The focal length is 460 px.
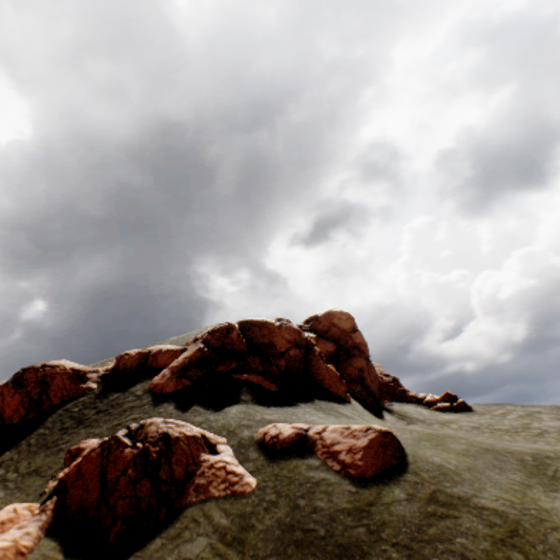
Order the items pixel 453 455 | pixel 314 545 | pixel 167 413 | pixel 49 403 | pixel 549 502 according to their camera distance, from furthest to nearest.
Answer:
pixel 49 403
pixel 167 413
pixel 453 455
pixel 549 502
pixel 314 545

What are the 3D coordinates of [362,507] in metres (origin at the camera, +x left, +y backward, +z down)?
(-2.19, -13.59, 6.59)

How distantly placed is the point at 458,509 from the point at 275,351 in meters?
14.3

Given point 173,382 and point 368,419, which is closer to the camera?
point 173,382

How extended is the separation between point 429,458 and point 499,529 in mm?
3415

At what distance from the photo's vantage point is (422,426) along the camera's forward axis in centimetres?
2868

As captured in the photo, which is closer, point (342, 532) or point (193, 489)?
point (342, 532)

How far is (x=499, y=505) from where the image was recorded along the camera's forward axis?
45.6ft

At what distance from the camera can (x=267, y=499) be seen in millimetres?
14374

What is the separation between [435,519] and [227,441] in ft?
25.5

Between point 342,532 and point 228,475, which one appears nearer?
point 342,532

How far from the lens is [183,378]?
2357 centimetres

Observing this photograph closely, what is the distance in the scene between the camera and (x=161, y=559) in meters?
12.4

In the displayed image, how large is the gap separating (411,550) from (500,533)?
2441mm

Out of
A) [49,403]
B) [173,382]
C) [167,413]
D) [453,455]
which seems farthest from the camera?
[49,403]

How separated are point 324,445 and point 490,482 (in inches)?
200

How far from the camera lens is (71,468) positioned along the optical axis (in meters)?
16.2

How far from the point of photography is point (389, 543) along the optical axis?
12168 millimetres

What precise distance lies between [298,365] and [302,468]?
1157 centimetres

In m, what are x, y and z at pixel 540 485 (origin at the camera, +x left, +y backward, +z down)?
(-8.00, -16.02, 6.60)

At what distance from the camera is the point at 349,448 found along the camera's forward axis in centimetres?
1599

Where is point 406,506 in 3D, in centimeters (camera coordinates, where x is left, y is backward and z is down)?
(-336, -1352, 642)

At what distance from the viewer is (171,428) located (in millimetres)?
17012
